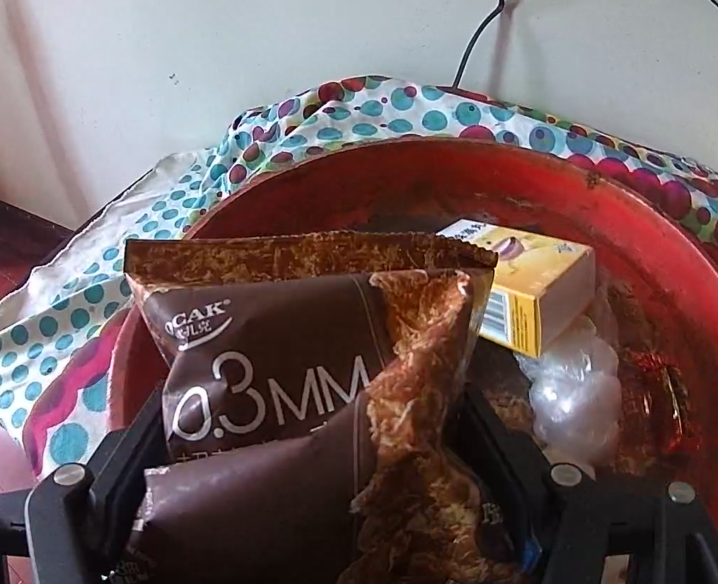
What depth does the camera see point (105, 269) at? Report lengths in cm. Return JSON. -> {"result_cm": 48.0}
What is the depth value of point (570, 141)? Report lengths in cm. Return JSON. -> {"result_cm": 32.9}
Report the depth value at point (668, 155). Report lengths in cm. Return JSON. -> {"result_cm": 36.4}
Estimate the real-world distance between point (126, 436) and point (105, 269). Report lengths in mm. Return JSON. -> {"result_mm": 488}
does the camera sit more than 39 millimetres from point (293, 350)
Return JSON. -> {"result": true}
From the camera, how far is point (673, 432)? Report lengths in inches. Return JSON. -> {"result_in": 6.4}
